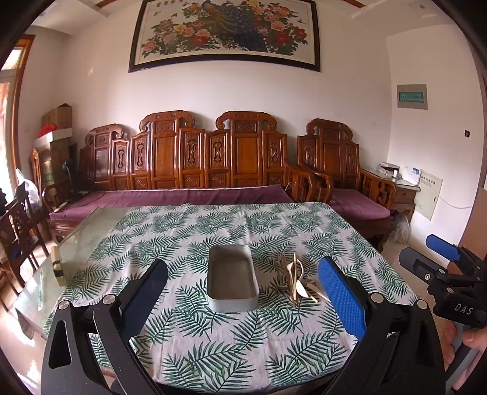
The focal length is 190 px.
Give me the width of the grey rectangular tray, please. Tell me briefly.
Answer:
Something like 13.6 cm.
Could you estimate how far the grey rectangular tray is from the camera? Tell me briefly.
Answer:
Looks like 46.7 cm.
